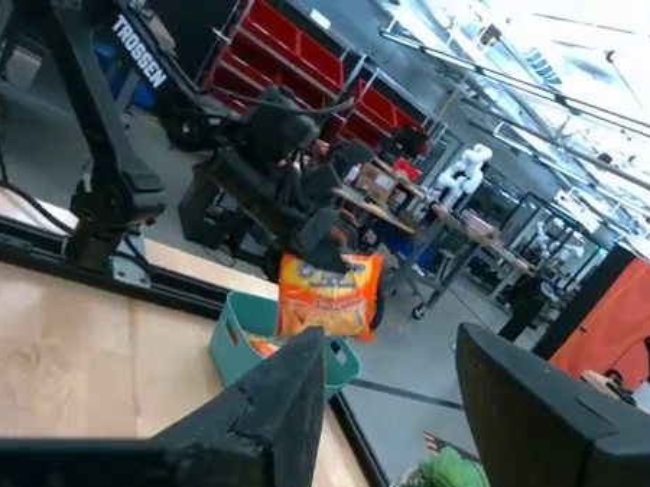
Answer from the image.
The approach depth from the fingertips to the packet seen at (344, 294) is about 388 mm.
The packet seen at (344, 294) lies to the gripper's left.
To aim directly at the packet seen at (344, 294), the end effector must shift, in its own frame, down.
